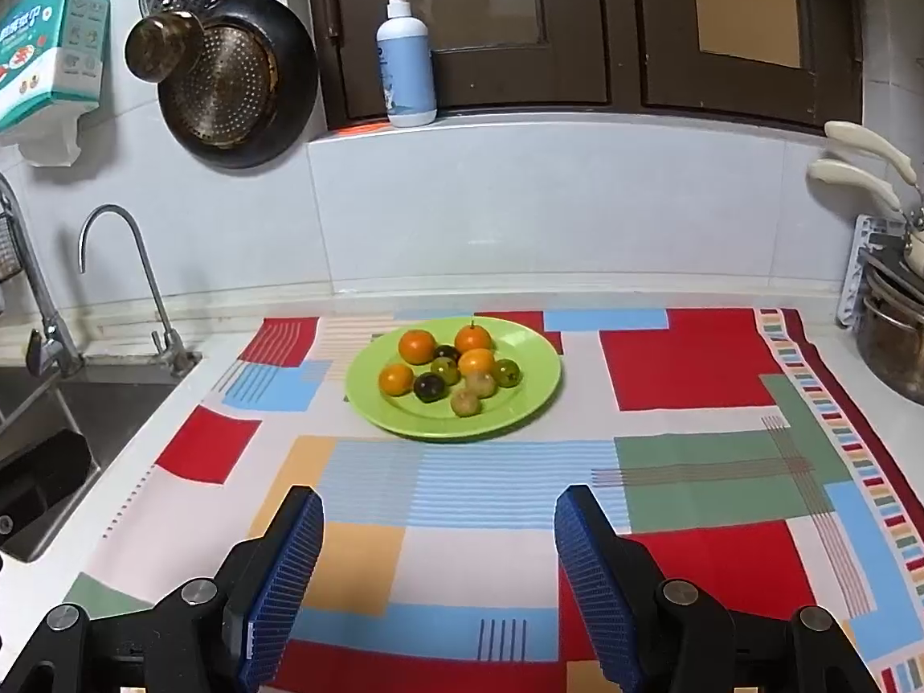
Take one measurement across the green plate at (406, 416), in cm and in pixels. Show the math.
Physical size ≈ 21.6 cm
Edge pixels: (345, 382), (560, 374)
Size in pixels = √((560 − 345)² + (382 − 374)²) = 215 px
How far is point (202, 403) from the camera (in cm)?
49.9
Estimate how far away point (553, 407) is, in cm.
46.1
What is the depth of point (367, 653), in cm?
26.6
